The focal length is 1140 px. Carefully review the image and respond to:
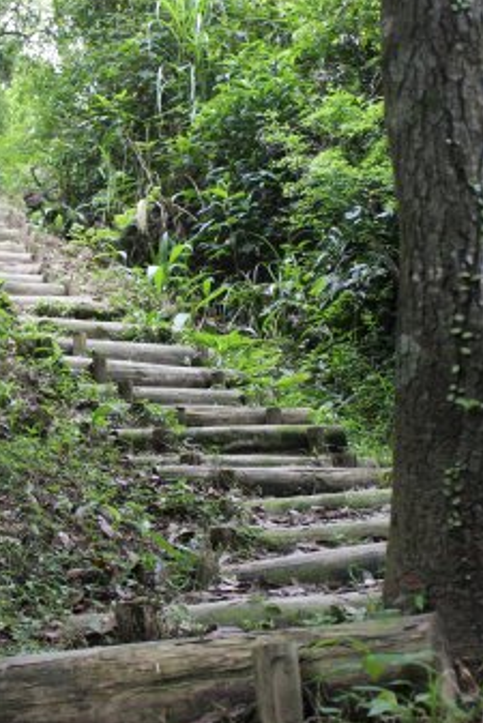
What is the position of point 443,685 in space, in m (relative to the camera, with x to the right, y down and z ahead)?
(0.48, 0.77, 2.84)

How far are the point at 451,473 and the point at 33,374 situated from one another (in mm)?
3612

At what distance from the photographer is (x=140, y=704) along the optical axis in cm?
313

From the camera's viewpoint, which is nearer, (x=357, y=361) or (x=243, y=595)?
(x=243, y=595)

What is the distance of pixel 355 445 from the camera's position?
6.93m

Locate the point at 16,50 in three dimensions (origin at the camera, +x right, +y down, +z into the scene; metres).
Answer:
(-3.11, -4.29, 15.35)

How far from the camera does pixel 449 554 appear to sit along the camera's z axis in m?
3.16

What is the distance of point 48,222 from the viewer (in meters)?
10.9

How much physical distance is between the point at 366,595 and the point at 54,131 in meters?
8.61

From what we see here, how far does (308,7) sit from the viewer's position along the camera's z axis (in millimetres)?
9309

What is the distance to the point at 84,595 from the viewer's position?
430 centimetres

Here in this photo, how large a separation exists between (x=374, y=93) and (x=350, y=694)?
6859 millimetres

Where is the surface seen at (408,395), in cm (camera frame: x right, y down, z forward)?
(47, 9, 325)

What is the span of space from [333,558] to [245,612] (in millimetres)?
853

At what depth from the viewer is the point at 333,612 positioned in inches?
142

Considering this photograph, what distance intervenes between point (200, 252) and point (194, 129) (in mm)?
1217

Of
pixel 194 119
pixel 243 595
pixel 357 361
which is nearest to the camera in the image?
pixel 243 595

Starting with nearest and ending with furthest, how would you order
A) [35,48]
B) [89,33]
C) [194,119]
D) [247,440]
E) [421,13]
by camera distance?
[421,13] → [247,440] → [194,119] → [89,33] → [35,48]

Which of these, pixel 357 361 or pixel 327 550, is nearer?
pixel 327 550

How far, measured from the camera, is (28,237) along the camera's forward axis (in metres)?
9.65

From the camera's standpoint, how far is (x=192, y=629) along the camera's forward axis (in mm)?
3739

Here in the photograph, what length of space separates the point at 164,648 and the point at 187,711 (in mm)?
171

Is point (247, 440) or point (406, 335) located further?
point (247, 440)
